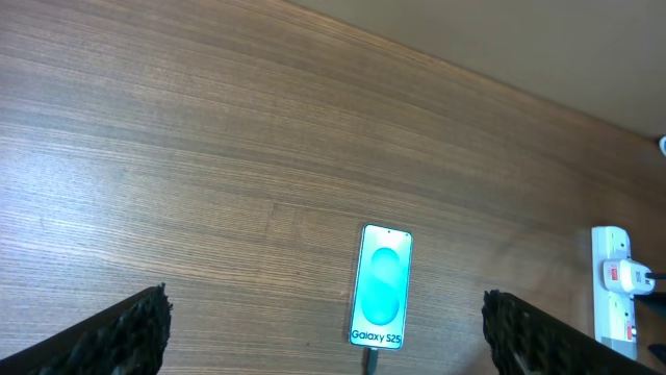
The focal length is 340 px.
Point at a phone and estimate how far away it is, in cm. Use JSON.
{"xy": [385, 256], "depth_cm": 43.1}
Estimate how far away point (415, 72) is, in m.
0.52
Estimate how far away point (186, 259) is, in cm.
36.6
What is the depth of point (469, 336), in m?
0.45
